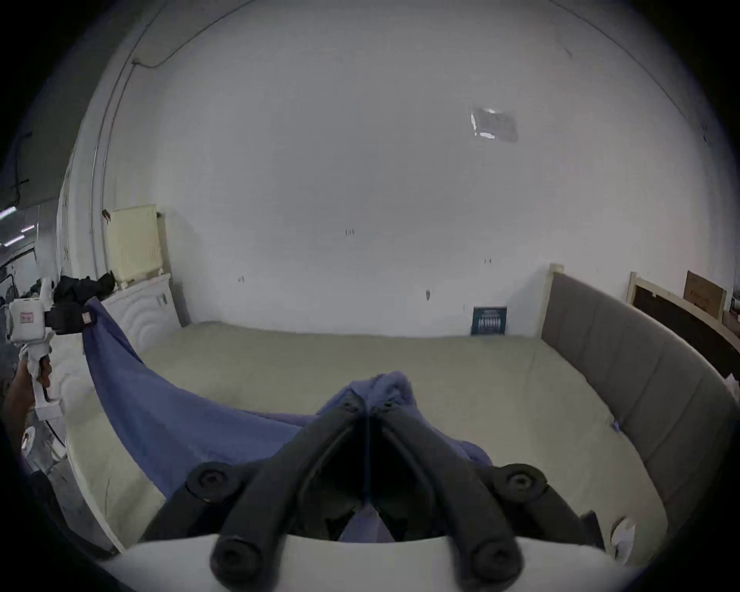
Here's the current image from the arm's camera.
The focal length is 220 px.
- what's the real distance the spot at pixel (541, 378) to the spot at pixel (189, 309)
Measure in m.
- Just about 1.99 metres.
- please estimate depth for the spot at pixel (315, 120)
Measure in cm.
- 76 centimetres, roughly.
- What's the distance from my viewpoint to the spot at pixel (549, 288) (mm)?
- The spot at pixel (549, 288) sits about 787 millimetres away.
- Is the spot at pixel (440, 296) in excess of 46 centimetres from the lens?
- Yes
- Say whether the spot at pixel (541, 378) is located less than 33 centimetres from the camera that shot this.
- No
